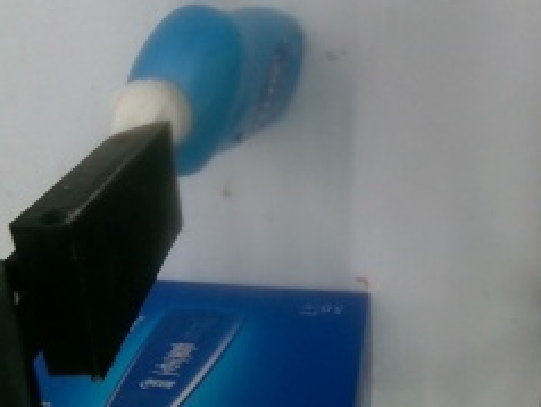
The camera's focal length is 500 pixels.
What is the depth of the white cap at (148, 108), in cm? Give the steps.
Real size ≈ 2.9 cm
Edge pixels: (117, 104), (189, 114)
Apparent size = sqrt((189 - 117)^2 + (114 - 104)^2) = 73 px
Depth = focal length * real size / apparent size = 500 * 2.9 / 73 = 19.9 cm
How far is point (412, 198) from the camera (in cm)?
39.1
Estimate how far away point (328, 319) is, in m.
0.38
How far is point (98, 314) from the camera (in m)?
0.07
